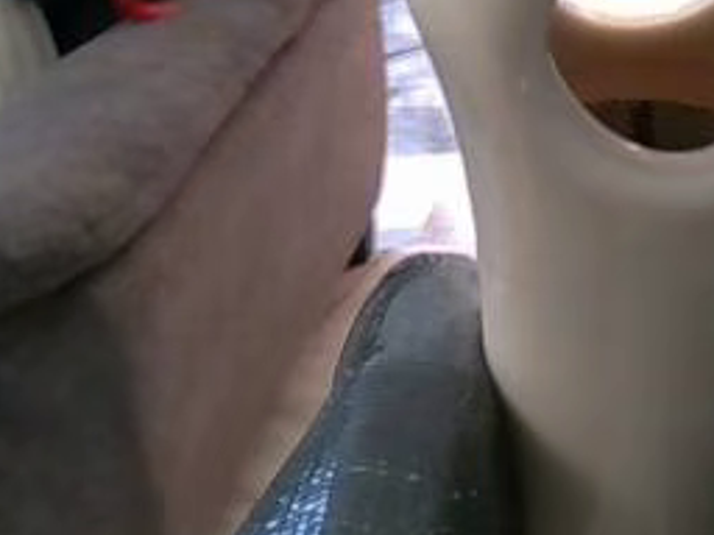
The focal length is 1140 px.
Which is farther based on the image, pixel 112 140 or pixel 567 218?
pixel 112 140

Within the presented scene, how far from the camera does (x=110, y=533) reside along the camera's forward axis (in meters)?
0.985

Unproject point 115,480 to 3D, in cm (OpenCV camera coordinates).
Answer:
(-18.8, 16.9, 94.8)

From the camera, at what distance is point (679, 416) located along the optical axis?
0.072 m

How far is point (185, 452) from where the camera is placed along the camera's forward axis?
3.270ft

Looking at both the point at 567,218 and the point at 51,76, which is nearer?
the point at 567,218

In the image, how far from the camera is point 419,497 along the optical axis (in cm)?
6.1

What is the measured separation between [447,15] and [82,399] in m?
0.889

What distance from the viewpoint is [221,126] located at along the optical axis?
104.7 cm

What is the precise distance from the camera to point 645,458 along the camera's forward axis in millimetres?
73

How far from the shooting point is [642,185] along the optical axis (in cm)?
6.1

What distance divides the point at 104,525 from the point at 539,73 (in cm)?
96.9

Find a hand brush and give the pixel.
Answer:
(665, 146)

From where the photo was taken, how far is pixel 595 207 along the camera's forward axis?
0.205 feet

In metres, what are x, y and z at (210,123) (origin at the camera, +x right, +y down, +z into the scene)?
(-0.123, -0.124, 1.011)
